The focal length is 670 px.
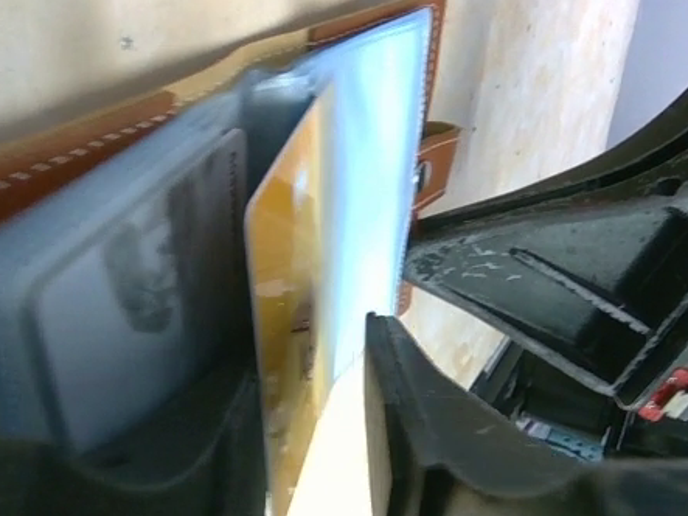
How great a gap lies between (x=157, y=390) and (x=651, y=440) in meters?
0.40

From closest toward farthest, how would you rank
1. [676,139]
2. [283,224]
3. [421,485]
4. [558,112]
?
[421,485], [283,224], [676,139], [558,112]

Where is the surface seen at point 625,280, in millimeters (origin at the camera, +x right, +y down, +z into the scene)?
(88, 7, 212)

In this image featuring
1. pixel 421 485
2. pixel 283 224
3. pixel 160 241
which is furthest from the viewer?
pixel 283 224

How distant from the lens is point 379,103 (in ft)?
0.50

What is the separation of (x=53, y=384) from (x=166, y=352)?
0.02 m

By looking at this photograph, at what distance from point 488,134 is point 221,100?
0.639 feet

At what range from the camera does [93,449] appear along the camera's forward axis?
0.09m

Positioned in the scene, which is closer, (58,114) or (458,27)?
(58,114)

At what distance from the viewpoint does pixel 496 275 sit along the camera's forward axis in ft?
0.69

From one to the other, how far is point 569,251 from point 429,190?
0.05 metres

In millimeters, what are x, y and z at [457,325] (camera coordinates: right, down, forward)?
(55, 33, 329)

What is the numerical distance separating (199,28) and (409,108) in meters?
0.07

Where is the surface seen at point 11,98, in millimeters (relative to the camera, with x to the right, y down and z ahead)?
(-44, -21, 86)

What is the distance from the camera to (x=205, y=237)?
105 millimetres

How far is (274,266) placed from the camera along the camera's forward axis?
11.8cm

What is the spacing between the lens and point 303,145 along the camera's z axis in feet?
0.40

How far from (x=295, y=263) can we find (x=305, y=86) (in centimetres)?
3.4

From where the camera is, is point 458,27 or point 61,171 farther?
point 458,27

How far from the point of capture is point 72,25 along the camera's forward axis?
0.299ft

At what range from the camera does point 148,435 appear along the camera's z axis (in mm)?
91

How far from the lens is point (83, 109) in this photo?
0.10m

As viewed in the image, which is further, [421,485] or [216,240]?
[216,240]
